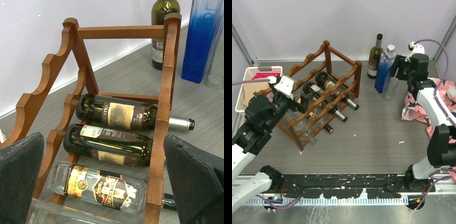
(1) Am I, at my fingertips, closer than 3.8in to the wine rack at <164, 79>?
Solution: No
